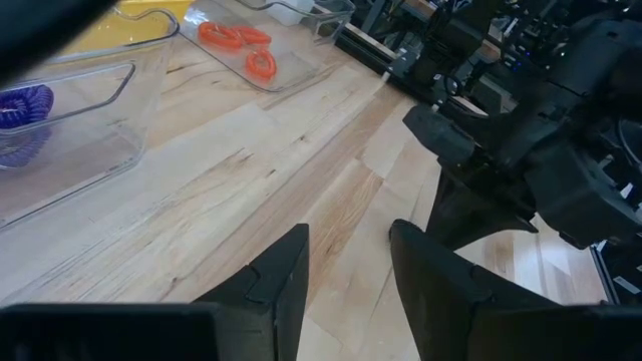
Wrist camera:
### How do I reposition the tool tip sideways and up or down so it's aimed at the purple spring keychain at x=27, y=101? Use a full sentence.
Lining the jaws up with the purple spring keychain at x=27, y=101 requires a translation of 0.209 m to the left and 0.034 m up.

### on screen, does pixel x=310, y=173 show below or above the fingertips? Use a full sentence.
In the image, pixel x=310, y=173 is above the fingertips.

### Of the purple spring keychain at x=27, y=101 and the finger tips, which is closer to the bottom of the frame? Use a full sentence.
The finger tips are nearer the bottom of the frame than the purple spring keychain at x=27, y=101.

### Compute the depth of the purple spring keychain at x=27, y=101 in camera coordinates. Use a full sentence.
The purple spring keychain at x=27, y=101 appears at a camera distance of 0.215 m.

